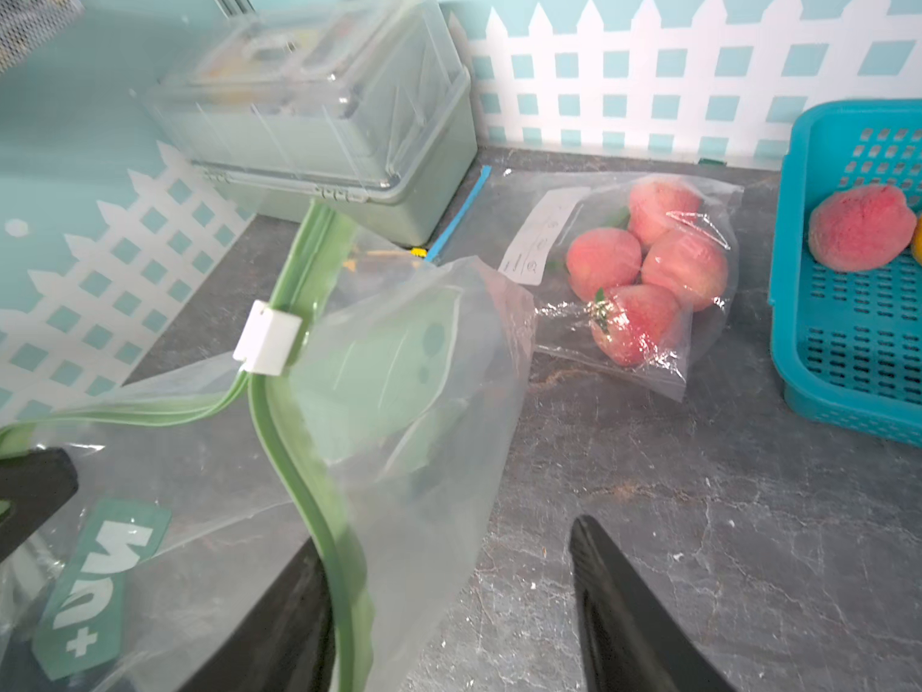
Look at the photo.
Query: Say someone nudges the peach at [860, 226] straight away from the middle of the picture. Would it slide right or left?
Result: right
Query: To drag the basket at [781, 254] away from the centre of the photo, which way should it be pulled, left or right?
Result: right
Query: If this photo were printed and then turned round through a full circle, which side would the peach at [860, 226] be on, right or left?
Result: right
